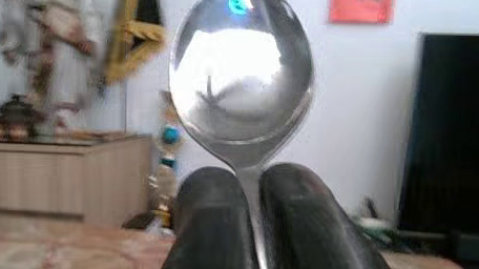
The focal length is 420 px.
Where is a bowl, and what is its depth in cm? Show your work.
Location: (242, 76)
Endpoints: (196, 141), (287, 4)
Apparent span = √((287 - 196)² + (141 - 4)²) = 164 px
Actual span ≈ 4.6 cm
Distance = focal length × actual span / apparent span = 420 × 4.6 / 164 = 11.8 cm
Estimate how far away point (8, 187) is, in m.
1.004
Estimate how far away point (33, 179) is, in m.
1.115
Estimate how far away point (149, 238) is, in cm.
85.8
